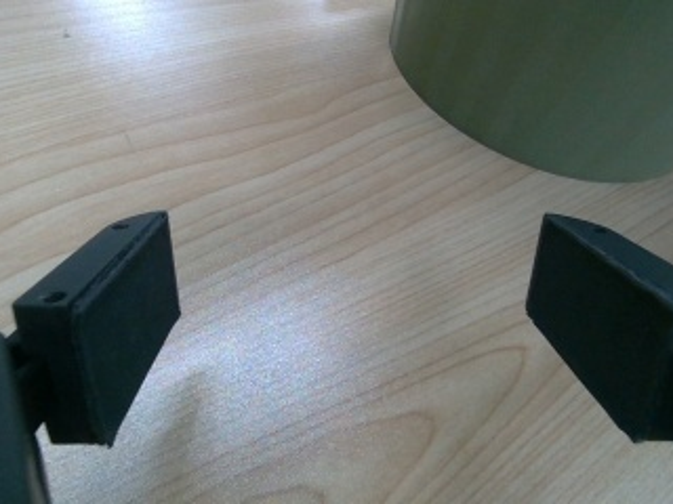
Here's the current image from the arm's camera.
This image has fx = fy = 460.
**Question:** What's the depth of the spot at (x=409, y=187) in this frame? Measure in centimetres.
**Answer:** around 17.7 cm

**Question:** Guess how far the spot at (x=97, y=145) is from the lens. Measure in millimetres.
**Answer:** around 164 mm

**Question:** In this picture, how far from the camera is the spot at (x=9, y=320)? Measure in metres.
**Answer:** around 0.125 m

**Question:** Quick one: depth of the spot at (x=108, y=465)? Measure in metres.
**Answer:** around 0.110 m

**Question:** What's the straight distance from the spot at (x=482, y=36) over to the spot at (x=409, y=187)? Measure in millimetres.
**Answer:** around 61 mm

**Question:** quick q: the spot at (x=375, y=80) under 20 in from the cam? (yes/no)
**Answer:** yes

